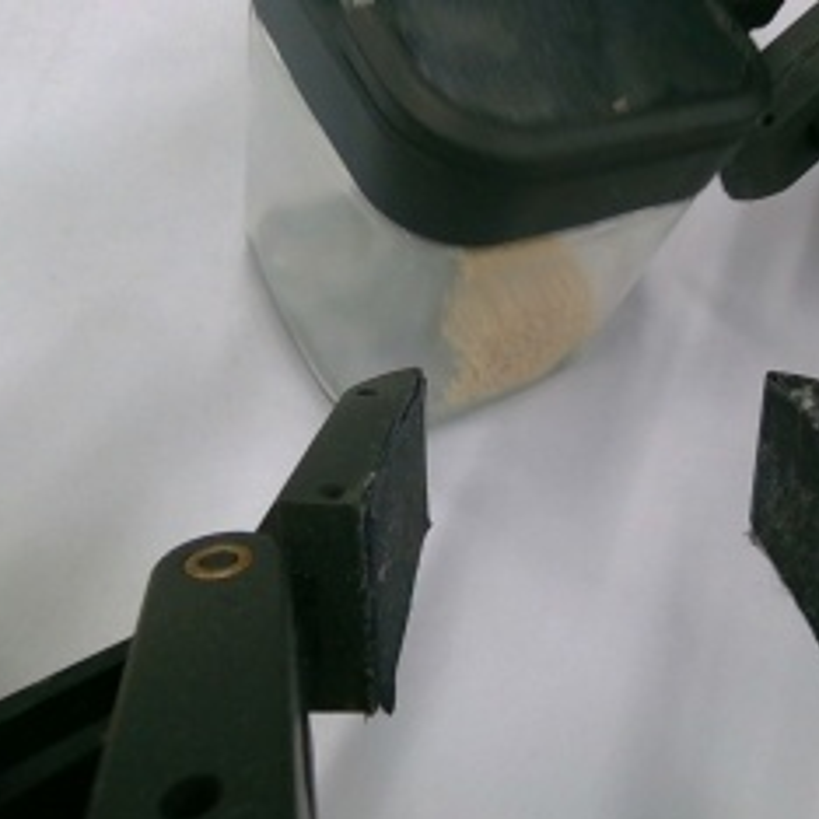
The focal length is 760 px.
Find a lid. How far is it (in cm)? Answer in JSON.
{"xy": [526, 117], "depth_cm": 10.7}
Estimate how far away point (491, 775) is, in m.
0.148
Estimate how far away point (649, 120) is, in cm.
11.6
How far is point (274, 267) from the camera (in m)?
0.173
